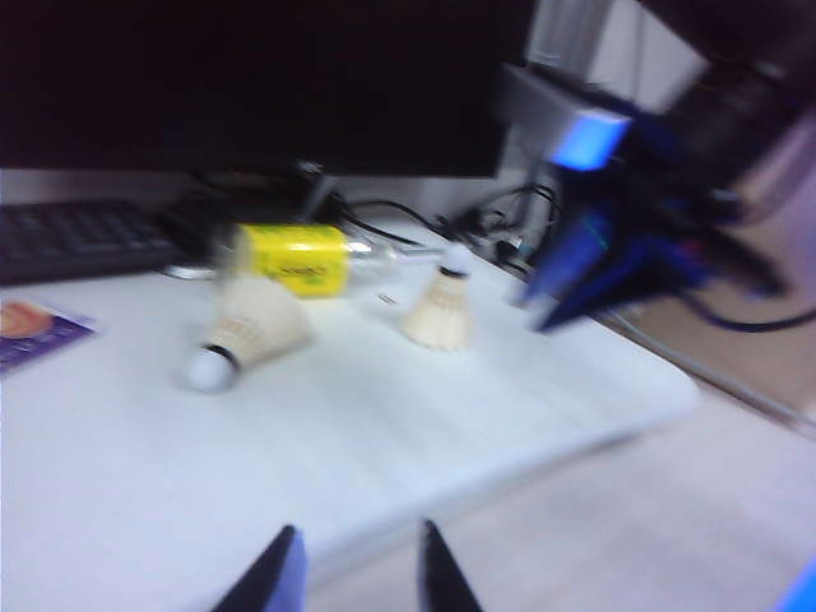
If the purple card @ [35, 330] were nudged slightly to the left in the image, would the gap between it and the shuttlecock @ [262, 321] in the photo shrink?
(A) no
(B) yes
(A)
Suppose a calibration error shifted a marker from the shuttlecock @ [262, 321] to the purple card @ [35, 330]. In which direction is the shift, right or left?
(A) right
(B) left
(B)
